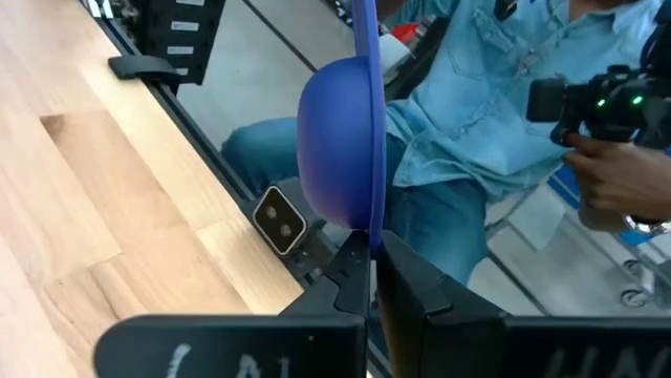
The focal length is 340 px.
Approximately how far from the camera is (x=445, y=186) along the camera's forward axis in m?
0.663

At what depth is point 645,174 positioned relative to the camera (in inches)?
12.67

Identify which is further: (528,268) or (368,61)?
(528,268)

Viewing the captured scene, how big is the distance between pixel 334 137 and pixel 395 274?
0.041 metres

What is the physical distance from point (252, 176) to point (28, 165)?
369mm

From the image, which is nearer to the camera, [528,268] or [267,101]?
[267,101]

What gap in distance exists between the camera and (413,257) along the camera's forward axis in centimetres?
8.5

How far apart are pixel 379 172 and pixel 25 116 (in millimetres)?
288

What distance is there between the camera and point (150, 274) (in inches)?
8.49

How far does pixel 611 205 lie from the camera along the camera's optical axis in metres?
0.343

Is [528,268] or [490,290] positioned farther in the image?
[528,268]

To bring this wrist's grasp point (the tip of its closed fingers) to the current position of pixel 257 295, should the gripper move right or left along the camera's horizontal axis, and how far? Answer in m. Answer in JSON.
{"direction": "left", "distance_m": 0.068}

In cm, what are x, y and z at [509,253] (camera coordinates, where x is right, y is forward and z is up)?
(101.2, 200.2, -36.0)

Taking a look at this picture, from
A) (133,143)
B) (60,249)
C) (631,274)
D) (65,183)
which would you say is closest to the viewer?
(60,249)

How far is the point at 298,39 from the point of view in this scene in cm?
251.4

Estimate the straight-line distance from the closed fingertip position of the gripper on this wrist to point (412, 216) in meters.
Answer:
0.575

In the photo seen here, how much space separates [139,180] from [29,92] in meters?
0.110

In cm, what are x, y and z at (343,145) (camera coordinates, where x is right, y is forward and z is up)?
(0.1, 9.4, 1.3)

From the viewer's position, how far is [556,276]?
81.88 inches

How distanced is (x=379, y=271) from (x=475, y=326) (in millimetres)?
50

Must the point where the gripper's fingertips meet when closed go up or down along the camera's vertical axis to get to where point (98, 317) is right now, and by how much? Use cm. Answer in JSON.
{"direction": "down", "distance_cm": 5.1}

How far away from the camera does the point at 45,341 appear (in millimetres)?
171

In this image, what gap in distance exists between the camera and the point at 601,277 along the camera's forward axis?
233.7 centimetres

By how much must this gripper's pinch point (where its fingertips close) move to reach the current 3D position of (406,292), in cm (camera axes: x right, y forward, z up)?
(0.4, -4.0, -0.1)

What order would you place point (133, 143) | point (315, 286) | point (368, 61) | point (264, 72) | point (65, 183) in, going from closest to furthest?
point (315, 286)
point (368, 61)
point (65, 183)
point (133, 143)
point (264, 72)

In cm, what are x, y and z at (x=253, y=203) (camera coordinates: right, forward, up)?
(-7.3, 29.2, -0.9)

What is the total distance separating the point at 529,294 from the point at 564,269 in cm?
53.4
